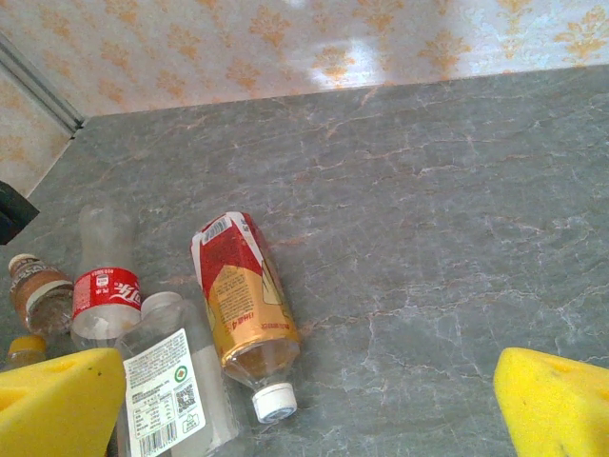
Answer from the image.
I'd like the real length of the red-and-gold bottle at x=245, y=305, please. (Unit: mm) Maybe 182 mm.
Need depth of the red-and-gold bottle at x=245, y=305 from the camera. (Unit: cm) About 29.2 cm from the camera.
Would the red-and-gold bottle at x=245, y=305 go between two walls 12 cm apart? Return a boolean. true
